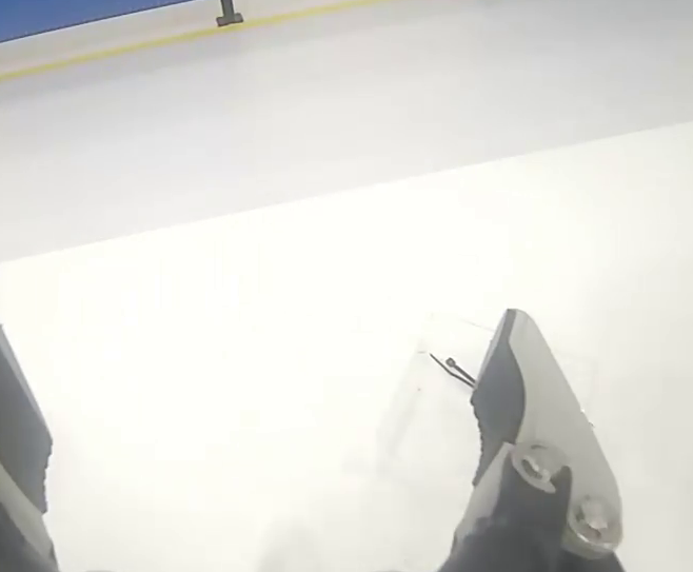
Q1. How far off is point (39, 34) from point (240, 550)? Report lengths in centimeters.
A1. 305 centimetres

Q2. Please estimate how far point (458, 60) lies from point (114, 43). Report lengths in centimeters.
A2. 178 centimetres

Q3. What is the distance between point (237, 282) and point (106, 143), measured point to point? Report lengths in centimeters.
A3. 180 centimetres

Q4. What's the distance from my viewpoint to point (114, 43)? Report lengths in centimeters.
A4. 254 centimetres

Q5. depth of point (240, 550)
Report lengths in centimeters.
A5. 27 centimetres

